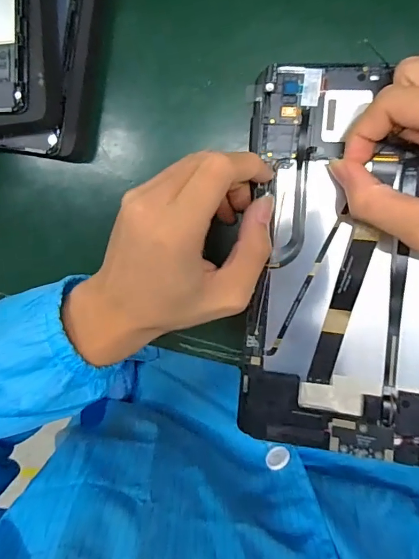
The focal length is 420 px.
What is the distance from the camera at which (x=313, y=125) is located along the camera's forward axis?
0.259m

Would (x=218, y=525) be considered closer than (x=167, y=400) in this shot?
Yes

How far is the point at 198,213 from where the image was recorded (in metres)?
0.218

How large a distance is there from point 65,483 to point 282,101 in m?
0.271

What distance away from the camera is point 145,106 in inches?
11.86

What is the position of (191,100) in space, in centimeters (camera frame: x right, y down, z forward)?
(-1.5, -14.0, 30.7)

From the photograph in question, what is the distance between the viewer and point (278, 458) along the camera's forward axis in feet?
1.165

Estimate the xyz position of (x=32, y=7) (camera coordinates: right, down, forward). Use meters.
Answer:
(-0.117, -0.179, 0.243)

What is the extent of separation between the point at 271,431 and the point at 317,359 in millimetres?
55

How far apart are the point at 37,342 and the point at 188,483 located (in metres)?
0.136

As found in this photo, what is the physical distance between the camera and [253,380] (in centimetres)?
28.8

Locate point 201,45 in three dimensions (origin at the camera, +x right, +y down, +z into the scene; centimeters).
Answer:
(-0.6, -17.8, 29.6)

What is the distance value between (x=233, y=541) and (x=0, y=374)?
0.561ft

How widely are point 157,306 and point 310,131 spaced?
145 millimetres

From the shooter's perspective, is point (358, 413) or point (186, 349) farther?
point (186, 349)

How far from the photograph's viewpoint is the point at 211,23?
29.1 centimetres

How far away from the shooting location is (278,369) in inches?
11.29

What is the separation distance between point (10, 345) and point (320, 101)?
256mm

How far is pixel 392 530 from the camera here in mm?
314

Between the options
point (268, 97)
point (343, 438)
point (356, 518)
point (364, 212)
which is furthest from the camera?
point (356, 518)

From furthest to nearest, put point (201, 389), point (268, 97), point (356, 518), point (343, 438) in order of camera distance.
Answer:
point (201, 389) → point (356, 518) → point (343, 438) → point (268, 97)

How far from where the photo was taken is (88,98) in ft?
0.932

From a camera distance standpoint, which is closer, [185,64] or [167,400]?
[185,64]
